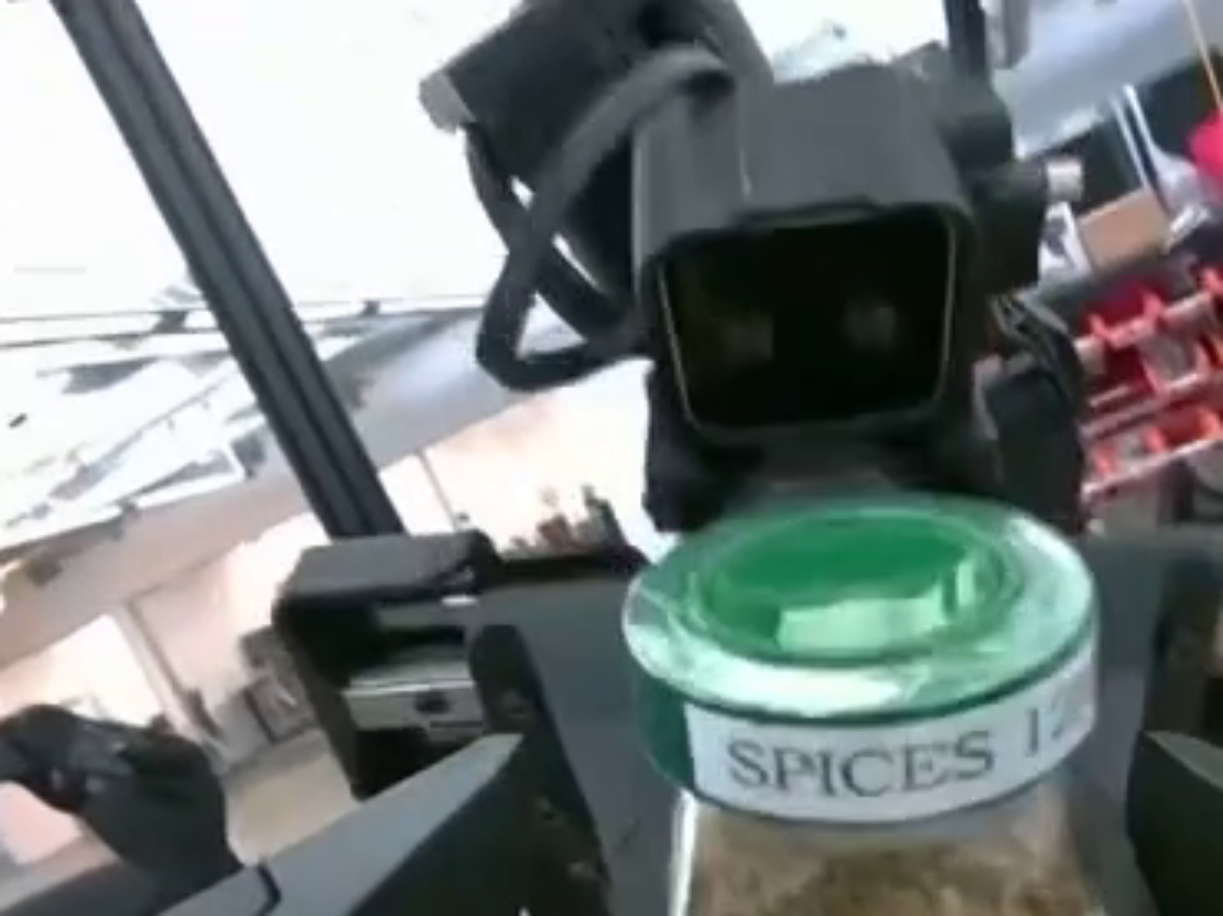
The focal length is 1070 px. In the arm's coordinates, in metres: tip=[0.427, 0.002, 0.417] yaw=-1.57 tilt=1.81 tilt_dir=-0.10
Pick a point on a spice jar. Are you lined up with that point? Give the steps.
Spice jar: at (857, 633)
Where the gripper would land if lowered straight down: (829, 774)
Gap right in the image: about 0.008 m
Gap up in the image: about -0.010 m (measured in the arm's xy plane; from this camera angle, the point appears above the landing spot)
Image right, in the arm's axes = (cos(yaw), sin(yaw)) = (cos(-1.57), sin(-1.57)) = (0.001, -1.000)
Image up, in the arm's axes = (-sin(yaw), cos(yaw)) = (1.000, 0.001)
Move = gap right * image right + gap up * image up = 0.008 * (0.001, -1.000) + (-0.010) * (1.000, 0.001) = (-0.010, -0.008) m
New position = tip + move = (0.427, 0.002) + (-0.010, -0.008) = (0.417, -0.006) m
Distance to move = sqrt((-0.010)^2 + (-0.008)^2) = 0.013 m
Lined up (within 0.02 m)? 0.013 < 0.02, so yes
